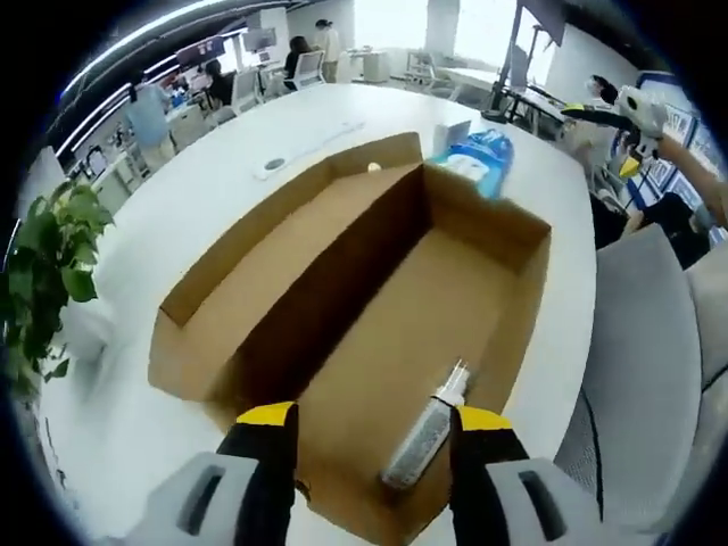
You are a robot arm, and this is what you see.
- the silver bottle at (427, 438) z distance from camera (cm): 15.6
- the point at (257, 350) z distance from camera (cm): 14.6
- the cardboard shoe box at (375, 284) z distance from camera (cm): 25.2
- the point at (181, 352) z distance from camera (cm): 15.7
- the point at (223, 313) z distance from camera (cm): 17.6
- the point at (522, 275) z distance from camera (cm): 23.1
